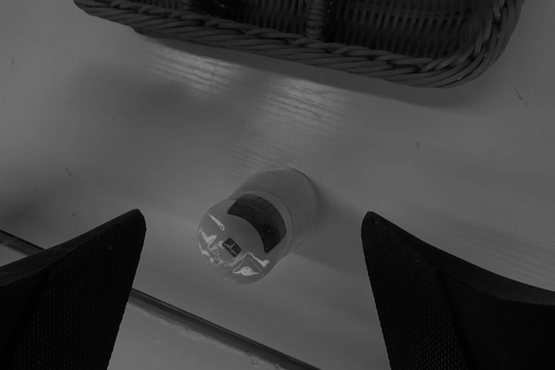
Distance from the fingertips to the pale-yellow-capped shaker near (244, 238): 5 cm.
